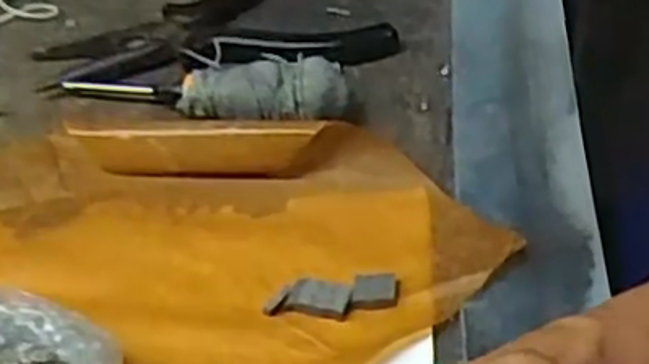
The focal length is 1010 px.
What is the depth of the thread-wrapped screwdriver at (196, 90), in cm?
41.3
